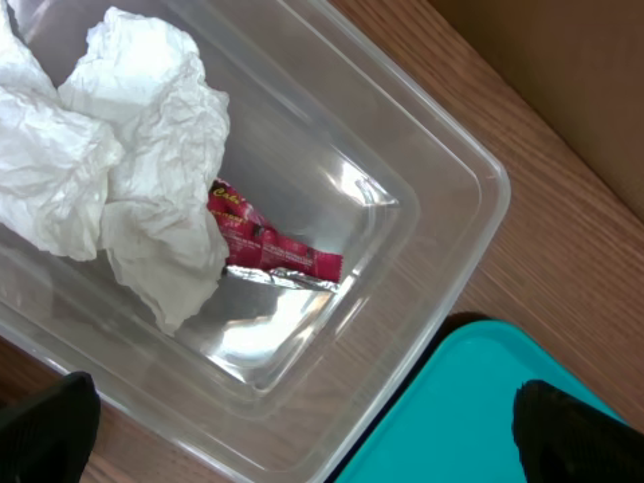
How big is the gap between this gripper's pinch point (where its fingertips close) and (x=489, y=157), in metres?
0.158

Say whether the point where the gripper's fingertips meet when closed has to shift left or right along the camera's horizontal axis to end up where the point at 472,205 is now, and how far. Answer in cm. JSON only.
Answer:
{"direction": "right", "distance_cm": 8.0}

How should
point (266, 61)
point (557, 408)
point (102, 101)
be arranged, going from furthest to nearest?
point (266, 61) > point (102, 101) > point (557, 408)

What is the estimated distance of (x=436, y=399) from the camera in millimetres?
316

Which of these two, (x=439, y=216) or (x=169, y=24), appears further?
(x=439, y=216)

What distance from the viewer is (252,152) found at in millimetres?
287

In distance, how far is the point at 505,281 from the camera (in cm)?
33.4

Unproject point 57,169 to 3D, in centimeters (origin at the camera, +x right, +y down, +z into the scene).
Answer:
(-13.8, -3.7, 22.2)

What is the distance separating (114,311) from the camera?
10.41 inches

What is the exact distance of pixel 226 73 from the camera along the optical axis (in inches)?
11.09

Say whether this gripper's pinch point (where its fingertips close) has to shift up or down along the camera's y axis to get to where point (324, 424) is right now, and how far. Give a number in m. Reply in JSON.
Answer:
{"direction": "down", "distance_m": 0.092}

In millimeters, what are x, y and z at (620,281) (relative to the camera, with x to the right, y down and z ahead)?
(243, 32, 360)

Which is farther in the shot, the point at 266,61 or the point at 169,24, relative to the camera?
the point at 266,61

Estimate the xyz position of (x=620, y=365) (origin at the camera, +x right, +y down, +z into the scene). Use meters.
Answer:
(0.243, 0.101, 0.359)

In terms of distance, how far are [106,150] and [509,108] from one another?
28.3 centimetres

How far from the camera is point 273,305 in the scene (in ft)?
0.944

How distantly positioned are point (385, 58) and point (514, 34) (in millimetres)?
153

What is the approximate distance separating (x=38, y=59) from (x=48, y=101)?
47 mm

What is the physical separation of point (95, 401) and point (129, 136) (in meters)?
0.189

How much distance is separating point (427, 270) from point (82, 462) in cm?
26.0

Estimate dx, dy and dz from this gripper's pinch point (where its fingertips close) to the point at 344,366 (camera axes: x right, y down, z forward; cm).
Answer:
(1.9, 5.2, 20.6)

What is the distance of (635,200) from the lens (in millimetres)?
349

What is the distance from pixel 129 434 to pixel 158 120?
0.193 meters

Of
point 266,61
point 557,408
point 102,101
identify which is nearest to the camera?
point 557,408

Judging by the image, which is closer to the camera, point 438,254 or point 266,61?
point 266,61

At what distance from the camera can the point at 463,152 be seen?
0.699 ft

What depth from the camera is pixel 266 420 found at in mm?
288
